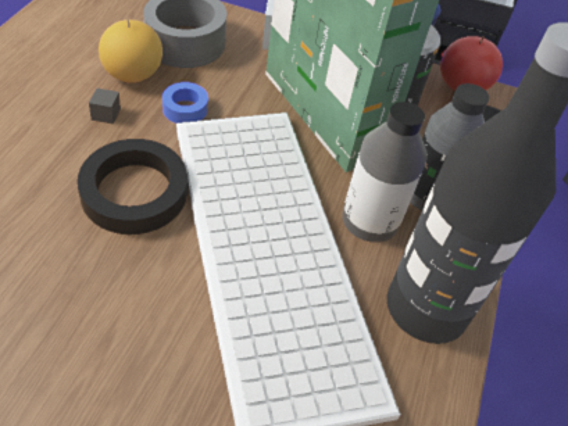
Distance of the spot at (417, 339) from the lens? [m] Answer: 0.581 m
Check whether the cube near (104, 106) lies at a greater depth than the bottle near (386, 175). Reply YES or NO. Answer: YES
Now find how far the bottle near (386, 175) is from the cube near (104, 106). [m] Answer: 0.326 m
For this image, determine the depth of the spot at (343, 64). [m] Answer: 0.628 m
Depth to the keyboard near (278, 286), please. [m] Answer: 0.577 m
How far back from the lens is the spot at (214, 305)? [m] Answer: 0.562 m
Depth estimate for the spot at (382, 111), please. [m] Answer: 0.646 m
